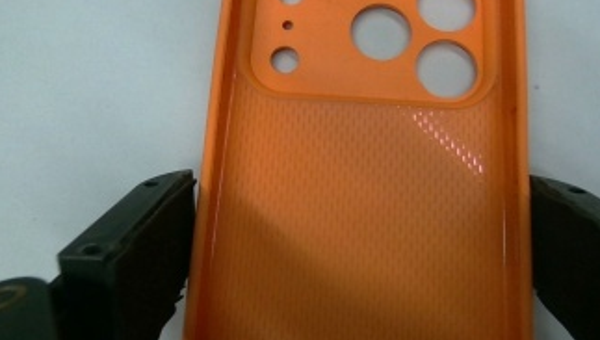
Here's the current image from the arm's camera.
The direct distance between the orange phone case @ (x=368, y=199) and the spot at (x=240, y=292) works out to 3.4 cm.
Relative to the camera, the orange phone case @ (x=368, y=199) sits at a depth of 8.9 cm.
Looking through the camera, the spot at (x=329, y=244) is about 8.8 cm away.
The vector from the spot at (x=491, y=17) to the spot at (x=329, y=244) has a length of 6.6 cm.
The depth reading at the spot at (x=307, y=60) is 9.6 cm.
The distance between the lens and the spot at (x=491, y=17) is 9.3 cm.
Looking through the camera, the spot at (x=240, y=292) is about 8.8 cm away.
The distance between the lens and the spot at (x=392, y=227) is 8.8 cm.
